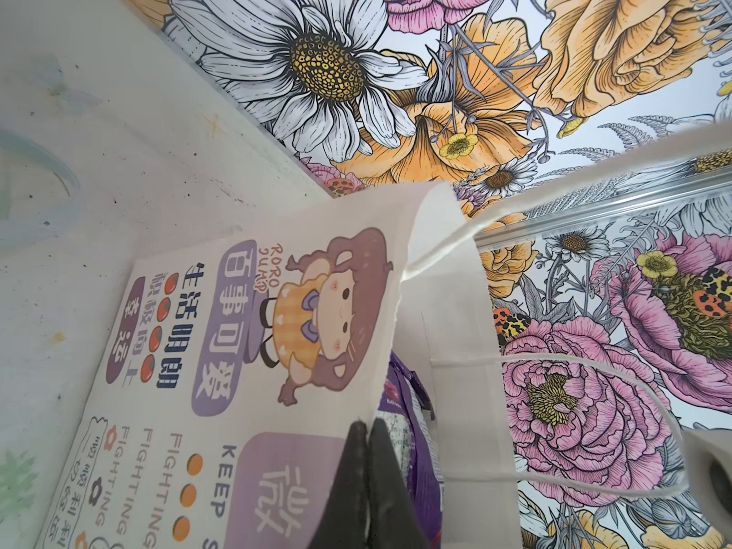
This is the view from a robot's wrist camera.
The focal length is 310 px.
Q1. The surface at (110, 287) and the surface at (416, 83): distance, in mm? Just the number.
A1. 422

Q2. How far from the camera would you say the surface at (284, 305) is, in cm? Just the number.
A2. 15.2

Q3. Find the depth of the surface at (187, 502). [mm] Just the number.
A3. 143

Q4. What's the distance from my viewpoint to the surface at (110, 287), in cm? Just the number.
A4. 25.7

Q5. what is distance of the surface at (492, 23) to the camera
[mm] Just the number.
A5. 362

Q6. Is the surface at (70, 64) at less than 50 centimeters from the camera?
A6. Yes

